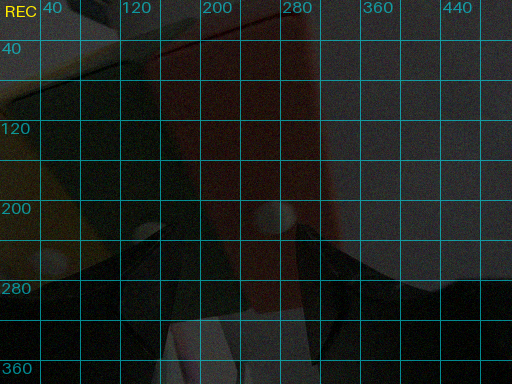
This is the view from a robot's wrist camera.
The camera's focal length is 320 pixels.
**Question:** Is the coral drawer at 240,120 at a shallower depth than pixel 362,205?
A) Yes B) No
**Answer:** A) Yes

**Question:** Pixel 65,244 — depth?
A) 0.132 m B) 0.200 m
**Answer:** B) 0.200 m

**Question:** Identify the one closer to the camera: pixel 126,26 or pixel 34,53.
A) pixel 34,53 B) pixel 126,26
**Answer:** A) pixel 34,53

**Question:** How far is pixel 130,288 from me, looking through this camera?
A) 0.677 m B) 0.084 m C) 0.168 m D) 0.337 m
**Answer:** B) 0.084 m

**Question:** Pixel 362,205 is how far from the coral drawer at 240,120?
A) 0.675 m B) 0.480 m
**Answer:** B) 0.480 m

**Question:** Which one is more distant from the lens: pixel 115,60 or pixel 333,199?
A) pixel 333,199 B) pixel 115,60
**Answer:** A) pixel 333,199

